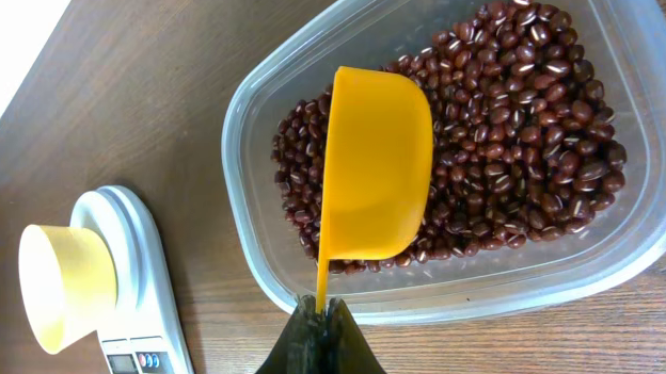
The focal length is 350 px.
which of the surface at (120, 341) and the surface at (58, 141) does the camera see from farther away
a: the surface at (120, 341)
b: the surface at (58, 141)
b
Farther one, the surface at (267, 277) or the surface at (533, 166)?
a: the surface at (533, 166)
b: the surface at (267, 277)
b
From where this photo was taken, how far away is the surface at (551, 88)?
a: 120 millimetres
b: 72 millimetres
c: 43 millimetres
d: 202 millimetres
a
